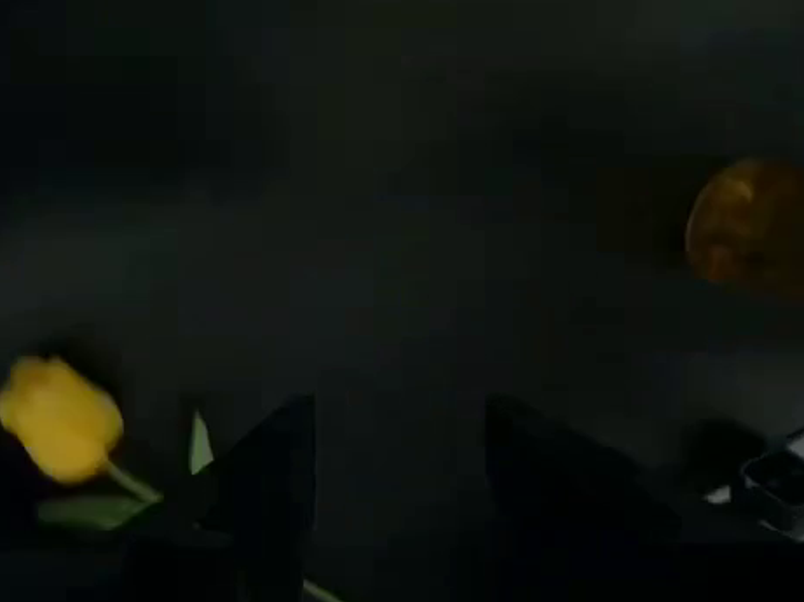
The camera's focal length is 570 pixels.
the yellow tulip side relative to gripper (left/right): left
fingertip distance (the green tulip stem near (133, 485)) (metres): 0.22
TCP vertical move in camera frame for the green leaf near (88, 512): down
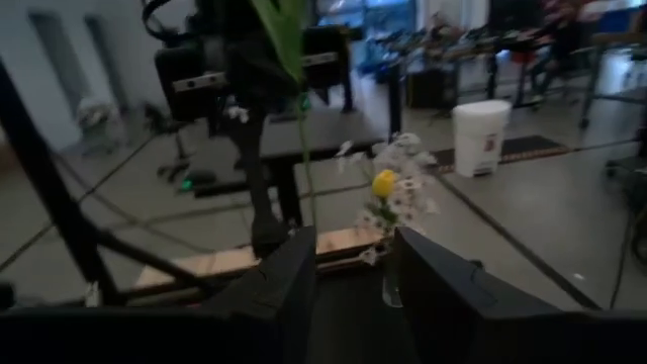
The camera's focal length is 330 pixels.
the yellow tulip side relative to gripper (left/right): right
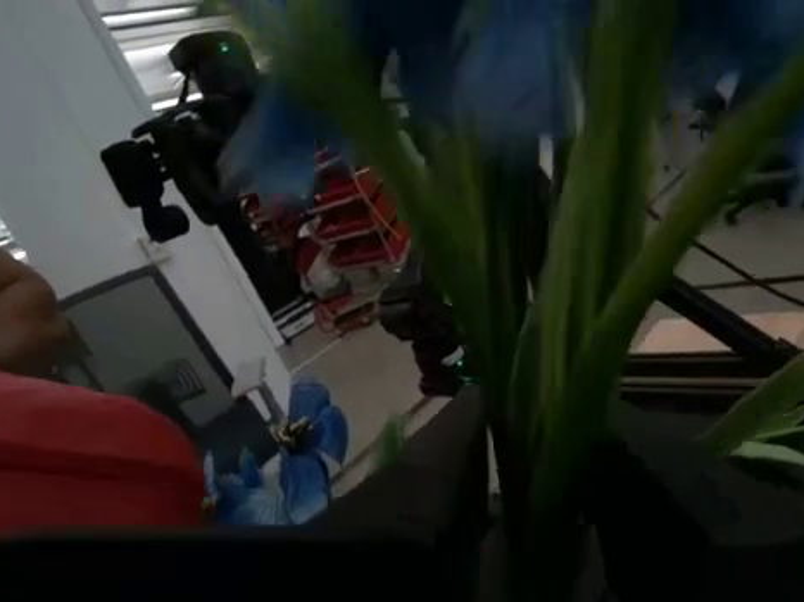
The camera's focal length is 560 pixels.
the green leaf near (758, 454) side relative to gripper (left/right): right
